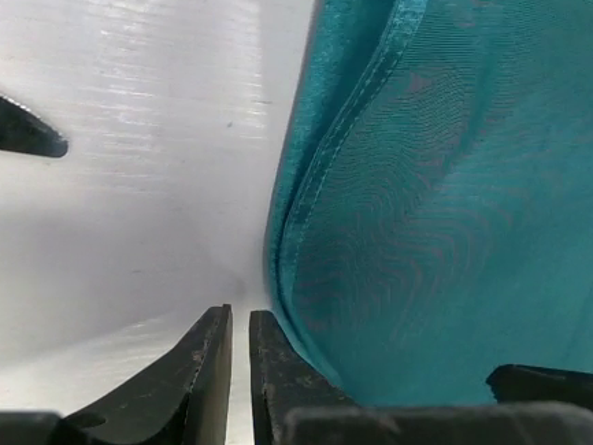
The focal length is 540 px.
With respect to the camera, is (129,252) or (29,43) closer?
(29,43)

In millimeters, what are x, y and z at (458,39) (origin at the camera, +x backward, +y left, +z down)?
(-162, -46, -53)

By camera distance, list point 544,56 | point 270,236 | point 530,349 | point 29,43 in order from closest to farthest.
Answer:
1. point 29,43
2. point 270,236
3. point 544,56
4. point 530,349

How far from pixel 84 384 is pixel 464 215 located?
0.141 m

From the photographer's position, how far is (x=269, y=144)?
0.148 metres

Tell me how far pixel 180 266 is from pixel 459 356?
142 millimetres

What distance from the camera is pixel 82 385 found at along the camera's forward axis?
0.147 meters

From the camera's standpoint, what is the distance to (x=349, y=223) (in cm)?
17.2

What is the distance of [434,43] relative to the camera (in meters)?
0.159

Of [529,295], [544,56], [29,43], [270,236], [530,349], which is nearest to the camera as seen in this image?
[29,43]

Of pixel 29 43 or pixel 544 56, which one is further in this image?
pixel 544 56

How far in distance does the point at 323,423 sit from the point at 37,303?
114 millimetres

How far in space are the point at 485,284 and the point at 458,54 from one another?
0.323 feet

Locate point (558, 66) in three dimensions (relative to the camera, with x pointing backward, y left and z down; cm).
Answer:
(-18.8, -8.7, -5.2)

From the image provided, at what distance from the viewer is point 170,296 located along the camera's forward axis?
151mm

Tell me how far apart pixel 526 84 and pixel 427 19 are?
5.1 cm

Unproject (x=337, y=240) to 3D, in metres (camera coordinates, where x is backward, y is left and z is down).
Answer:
(-0.173, -0.013, 0.006)

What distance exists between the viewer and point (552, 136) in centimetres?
20.4

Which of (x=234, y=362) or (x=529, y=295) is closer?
(x=234, y=362)

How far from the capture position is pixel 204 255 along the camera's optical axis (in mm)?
151

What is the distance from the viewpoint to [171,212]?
0.141 m

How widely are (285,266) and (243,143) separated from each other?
0.042 metres

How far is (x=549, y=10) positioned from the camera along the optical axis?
0.174 m
